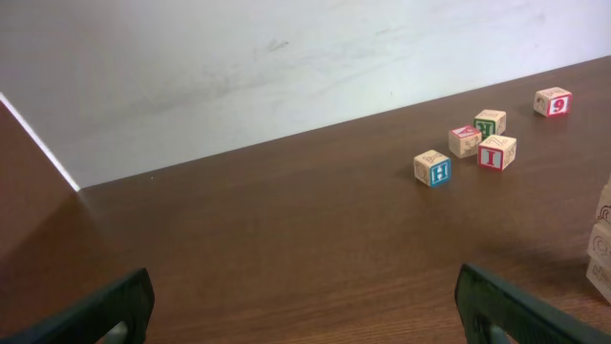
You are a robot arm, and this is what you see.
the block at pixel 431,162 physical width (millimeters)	43
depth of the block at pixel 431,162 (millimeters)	373
